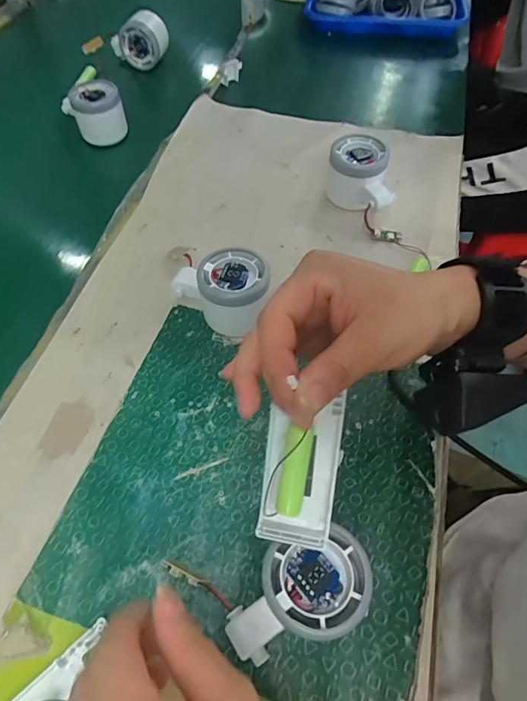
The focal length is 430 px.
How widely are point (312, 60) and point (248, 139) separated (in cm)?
25.3

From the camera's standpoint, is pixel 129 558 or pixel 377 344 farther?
pixel 129 558

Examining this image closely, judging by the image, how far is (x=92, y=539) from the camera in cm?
28.4

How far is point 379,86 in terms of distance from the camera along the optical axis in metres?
0.638

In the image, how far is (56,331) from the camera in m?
0.386

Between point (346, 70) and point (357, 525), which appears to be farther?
point (346, 70)

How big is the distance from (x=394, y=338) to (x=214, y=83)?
601 millimetres

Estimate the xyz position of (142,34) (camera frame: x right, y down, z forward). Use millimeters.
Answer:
(-179, -465, 650)

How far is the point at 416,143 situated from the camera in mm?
547

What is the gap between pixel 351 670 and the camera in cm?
24.4

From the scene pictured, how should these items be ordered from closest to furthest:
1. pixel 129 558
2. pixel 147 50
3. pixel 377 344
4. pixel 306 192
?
pixel 377 344 < pixel 129 558 < pixel 306 192 < pixel 147 50

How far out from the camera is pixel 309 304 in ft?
0.629

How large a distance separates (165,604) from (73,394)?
0.686ft

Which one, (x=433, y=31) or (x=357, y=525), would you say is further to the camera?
(x=433, y=31)

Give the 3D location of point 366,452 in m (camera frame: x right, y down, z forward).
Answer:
(0.076, 0.076, 0.318)

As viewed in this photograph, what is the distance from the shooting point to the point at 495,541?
317mm

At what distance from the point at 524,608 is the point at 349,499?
116 millimetres

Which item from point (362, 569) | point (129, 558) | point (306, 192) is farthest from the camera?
point (306, 192)

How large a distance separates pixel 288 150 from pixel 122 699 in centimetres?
53.6

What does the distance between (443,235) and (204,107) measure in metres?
0.354

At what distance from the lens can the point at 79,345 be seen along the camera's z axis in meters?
0.373

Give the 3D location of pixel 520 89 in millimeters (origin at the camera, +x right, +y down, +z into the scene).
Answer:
(464, -471, 800)

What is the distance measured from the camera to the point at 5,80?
849mm
